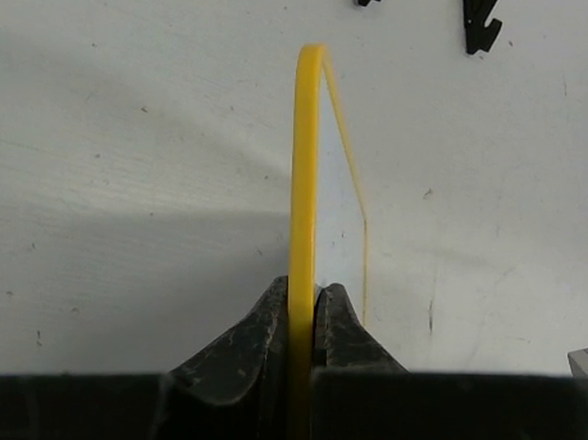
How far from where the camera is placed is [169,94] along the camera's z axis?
0.341m

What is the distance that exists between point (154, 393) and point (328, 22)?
418 mm

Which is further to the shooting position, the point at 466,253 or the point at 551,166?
the point at 551,166

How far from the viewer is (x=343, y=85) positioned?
418mm

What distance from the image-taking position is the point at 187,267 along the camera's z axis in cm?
33.3

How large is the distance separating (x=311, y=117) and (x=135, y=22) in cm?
26.4

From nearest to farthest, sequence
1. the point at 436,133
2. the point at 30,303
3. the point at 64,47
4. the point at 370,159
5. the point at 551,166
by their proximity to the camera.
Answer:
the point at 30,303 < the point at 64,47 < the point at 370,159 < the point at 436,133 < the point at 551,166

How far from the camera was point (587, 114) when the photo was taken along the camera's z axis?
0.623 m

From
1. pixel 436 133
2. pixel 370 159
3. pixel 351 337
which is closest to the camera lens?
pixel 351 337

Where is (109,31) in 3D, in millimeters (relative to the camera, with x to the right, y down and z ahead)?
(-115, -118, 325)

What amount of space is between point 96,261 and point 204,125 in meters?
0.115

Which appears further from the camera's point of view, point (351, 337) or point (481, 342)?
point (481, 342)

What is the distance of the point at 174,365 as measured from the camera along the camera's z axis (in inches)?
12.64

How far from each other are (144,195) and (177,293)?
0.066 m

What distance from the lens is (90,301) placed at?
0.988 feet

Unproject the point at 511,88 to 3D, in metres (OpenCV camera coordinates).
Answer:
(0.240, -0.145, 0.541)

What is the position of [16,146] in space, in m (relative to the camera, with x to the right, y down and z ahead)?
(-0.155, -0.041, 0.292)

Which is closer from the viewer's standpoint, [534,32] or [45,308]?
[45,308]

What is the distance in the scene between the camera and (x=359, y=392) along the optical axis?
3.3cm

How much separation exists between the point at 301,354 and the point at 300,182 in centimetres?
3.8

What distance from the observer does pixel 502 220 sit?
0.508 m

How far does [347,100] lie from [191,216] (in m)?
0.169

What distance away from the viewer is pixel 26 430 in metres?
0.033
